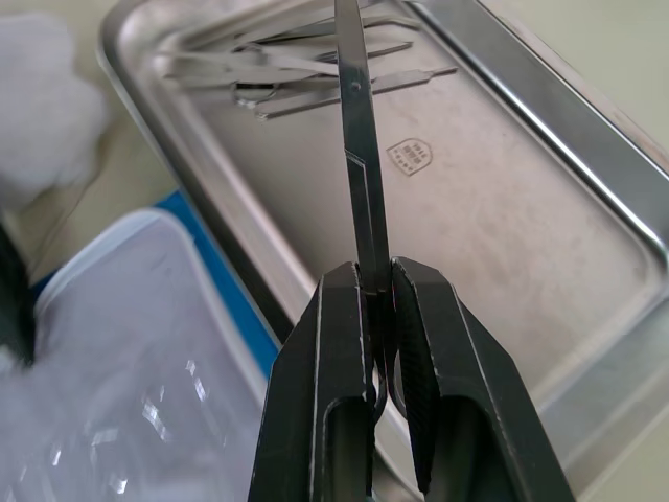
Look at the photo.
### what is distance of the long thin silver instrument at 353,114 to the camera
(in centimetres) Digits only.
10.0

### what is distance of pixel 70,429 to the camera
(in centimetres) Digits only.
16.4

### what is distance of pixel 181,43 to the camera
(in centimetres) Digits only.
23.7

### what is distance of pixel 362,347 to the camera
(in centimetres) Digits only.
6.5

### what is distance of pixel 90,279 to the camera
(in centimetres) Digits only.
19.0

